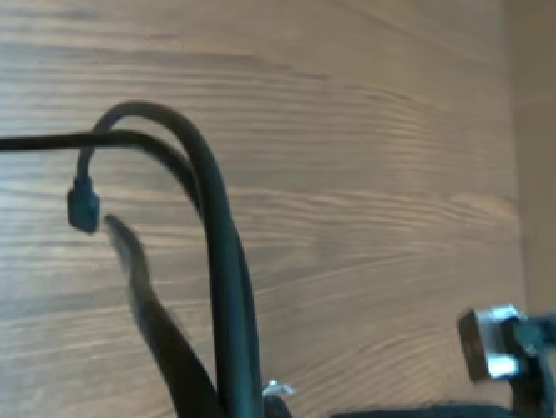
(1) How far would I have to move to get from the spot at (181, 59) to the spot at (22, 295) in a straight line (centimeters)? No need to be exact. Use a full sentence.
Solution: From the spot at (181, 59) to the spot at (22, 295) it is 22 centimeters.
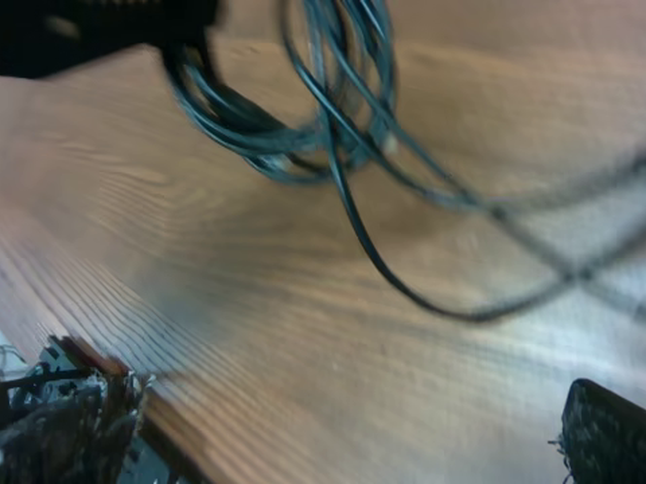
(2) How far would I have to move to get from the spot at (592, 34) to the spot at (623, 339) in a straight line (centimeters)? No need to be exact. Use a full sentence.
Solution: From the spot at (592, 34) to the spot at (623, 339) it is 19 centimeters.
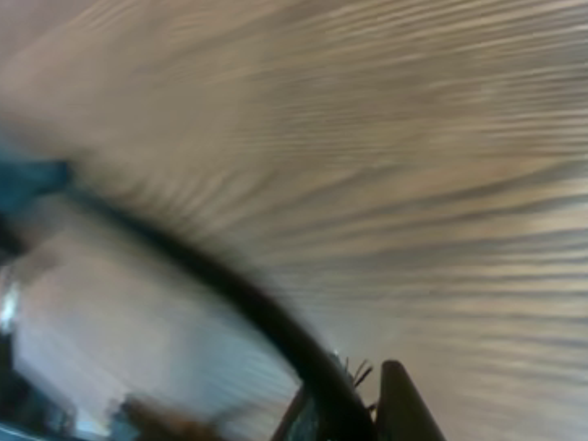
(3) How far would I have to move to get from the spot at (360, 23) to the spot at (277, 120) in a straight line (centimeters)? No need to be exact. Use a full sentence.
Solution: From the spot at (360, 23) to the spot at (277, 120) it is 8 centimeters.
